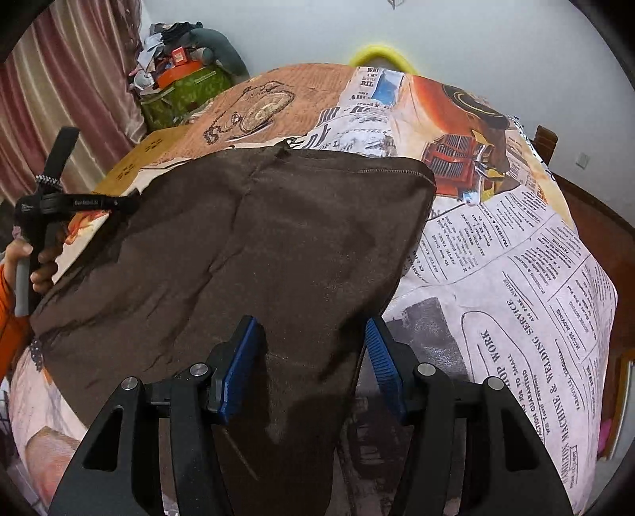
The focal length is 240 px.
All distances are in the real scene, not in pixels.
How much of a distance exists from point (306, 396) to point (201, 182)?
182 millimetres

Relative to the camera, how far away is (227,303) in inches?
5.45

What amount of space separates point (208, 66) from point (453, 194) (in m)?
1.670

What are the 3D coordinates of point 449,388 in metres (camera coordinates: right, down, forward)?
(0.044, 0.040, 0.061)

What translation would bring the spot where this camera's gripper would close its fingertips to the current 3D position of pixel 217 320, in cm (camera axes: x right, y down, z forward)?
(-5.6, -0.3, 0.6)

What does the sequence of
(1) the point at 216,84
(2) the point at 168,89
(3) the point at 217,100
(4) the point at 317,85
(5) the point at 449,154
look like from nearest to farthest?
(5) the point at 449,154, (4) the point at 317,85, (3) the point at 217,100, (2) the point at 168,89, (1) the point at 216,84

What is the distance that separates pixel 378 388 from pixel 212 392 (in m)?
0.079

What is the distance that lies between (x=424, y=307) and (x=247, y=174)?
15.4cm

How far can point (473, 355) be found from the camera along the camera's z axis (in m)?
0.092

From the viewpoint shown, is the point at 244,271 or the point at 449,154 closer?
the point at 244,271

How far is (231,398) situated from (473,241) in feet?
0.520

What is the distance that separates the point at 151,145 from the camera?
640mm

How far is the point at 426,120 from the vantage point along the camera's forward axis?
329 mm

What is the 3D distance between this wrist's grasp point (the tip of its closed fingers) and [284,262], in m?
0.041

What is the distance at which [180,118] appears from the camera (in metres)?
1.183

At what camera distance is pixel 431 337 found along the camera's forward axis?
10.6cm

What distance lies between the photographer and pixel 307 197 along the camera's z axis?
15.1cm

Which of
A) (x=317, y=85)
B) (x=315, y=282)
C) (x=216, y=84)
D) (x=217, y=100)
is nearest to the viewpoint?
(x=315, y=282)

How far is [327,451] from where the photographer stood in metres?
0.094

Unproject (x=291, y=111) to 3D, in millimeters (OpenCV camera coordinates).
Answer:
(-36, -281, 390)

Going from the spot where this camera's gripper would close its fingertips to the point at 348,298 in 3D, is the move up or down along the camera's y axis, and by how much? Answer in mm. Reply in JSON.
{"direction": "up", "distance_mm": 19}

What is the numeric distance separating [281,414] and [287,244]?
0.304 feet

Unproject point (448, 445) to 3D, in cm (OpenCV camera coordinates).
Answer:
(3.4, 4.6, 4.1)

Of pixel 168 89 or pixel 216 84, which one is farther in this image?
pixel 216 84

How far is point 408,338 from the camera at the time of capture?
0.363 ft

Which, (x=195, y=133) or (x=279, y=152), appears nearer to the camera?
(x=279, y=152)

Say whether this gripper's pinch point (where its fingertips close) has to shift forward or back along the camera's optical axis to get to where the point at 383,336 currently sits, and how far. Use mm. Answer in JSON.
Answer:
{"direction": "back", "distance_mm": 35}
